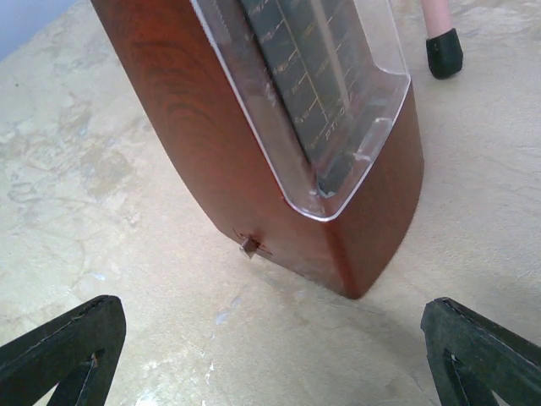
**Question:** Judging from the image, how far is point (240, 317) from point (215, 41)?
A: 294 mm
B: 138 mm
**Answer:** B

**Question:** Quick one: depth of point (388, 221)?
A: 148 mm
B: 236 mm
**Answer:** A

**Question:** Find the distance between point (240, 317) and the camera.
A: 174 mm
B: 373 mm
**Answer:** A

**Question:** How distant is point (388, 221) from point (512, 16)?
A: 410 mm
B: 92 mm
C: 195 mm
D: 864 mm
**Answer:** C

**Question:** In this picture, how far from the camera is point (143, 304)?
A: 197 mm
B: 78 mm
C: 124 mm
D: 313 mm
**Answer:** A

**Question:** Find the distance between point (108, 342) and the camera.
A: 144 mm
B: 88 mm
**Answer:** B

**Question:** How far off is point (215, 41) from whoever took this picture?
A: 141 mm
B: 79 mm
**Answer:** B

